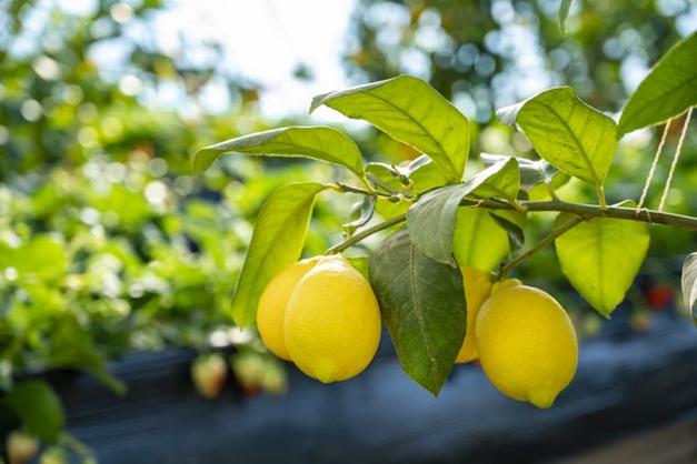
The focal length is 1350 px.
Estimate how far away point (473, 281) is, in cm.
91.4
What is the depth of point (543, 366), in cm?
85.2
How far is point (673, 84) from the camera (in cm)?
81.4
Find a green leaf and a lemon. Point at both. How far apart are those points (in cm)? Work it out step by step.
Green leaf: at (289, 147), depth ≈ 87.0 cm
Lemon: at (526, 343), depth ≈ 84.4 cm
Gap across the image ≈ 19.4 cm
Depth gap = 87.0 - 84.4 = 2.6 cm
Distance = √(gap across the image² + depth gap²) = √(19.4² + 2.6²) = 19.6 cm
